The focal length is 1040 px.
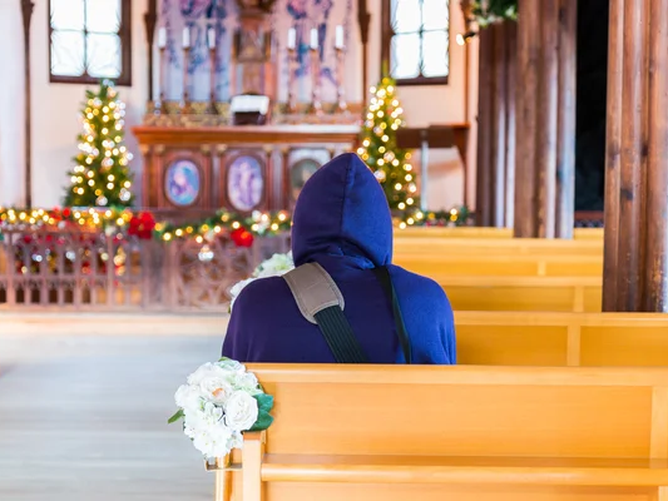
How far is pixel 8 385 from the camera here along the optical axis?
655 cm

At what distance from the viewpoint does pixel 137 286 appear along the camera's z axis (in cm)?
988

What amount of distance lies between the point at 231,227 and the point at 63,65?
28.7 feet

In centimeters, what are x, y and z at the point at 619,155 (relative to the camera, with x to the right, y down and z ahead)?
(127, -42, 463)

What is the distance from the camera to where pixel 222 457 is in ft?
7.31

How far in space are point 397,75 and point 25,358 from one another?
10941 mm

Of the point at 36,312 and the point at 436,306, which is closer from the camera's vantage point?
the point at 436,306

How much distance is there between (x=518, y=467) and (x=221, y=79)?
15.9m

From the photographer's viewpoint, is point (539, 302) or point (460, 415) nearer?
point (460, 415)

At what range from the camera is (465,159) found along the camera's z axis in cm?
1661

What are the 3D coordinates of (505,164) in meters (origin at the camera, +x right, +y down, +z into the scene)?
(2.00, -1.00, 12.07)

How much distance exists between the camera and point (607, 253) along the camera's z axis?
4.70 metres

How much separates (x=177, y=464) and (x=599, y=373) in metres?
2.77

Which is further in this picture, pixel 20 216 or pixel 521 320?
pixel 20 216

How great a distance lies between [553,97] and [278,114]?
877 cm

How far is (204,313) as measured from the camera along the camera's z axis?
9.38m

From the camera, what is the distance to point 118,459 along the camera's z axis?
15.4 feet

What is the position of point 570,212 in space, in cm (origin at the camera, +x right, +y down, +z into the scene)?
(188, -30, 826)

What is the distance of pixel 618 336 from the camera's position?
362 cm

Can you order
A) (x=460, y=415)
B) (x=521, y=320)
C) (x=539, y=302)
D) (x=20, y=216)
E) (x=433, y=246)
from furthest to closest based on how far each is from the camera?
1. (x=20, y=216)
2. (x=433, y=246)
3. (x=539, y=302)
4. (x=521, y=320)
5. (x=460, y=415)

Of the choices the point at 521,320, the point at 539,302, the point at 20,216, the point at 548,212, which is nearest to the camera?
the point at 521,320

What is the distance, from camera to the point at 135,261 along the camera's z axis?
12151 mm

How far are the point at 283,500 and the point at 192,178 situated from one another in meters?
13.8
